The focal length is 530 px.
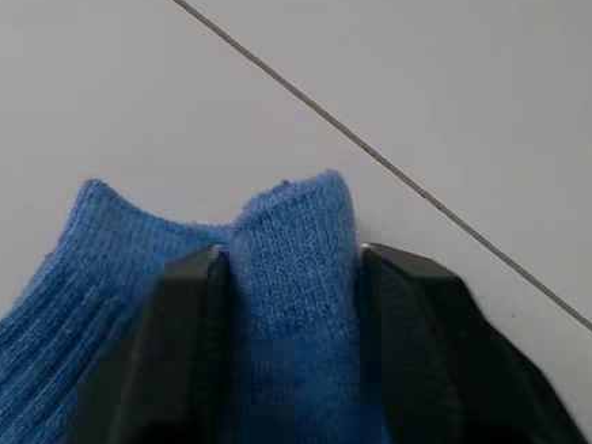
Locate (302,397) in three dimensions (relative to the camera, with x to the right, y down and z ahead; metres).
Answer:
(0.001, 0.028, 0.087)

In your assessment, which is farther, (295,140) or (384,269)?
(295,140)

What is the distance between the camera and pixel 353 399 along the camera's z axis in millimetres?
87

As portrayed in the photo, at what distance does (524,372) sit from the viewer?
66 millimetres

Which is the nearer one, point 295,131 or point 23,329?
point 23,329

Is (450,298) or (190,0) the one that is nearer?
(450,298)

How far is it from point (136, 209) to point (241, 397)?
4.2 cm

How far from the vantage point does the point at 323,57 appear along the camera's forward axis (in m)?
0.150

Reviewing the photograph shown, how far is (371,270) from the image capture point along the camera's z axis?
8.7cm

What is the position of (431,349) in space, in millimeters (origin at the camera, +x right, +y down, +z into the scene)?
(17, 16, 68)

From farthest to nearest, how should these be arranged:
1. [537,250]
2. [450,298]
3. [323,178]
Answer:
1. [537,250]
2. [323,178]
3. [450,298]

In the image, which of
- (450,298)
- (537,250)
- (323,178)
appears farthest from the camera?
(537,250)

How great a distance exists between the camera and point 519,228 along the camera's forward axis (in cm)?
13.3

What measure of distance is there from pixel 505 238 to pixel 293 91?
0.213 ft

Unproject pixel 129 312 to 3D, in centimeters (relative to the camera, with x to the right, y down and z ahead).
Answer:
(-2.8, 1.5, 8.7)

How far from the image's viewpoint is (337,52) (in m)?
0.152

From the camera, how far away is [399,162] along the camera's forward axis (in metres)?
0.137

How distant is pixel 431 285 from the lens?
7.3 centimetres

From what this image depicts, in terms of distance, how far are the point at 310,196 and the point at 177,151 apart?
0.047m

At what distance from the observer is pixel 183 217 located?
0.111 meters

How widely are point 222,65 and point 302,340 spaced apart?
0.285 ft

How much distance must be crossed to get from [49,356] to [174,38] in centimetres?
9.7

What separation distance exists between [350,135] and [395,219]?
0.086 ft
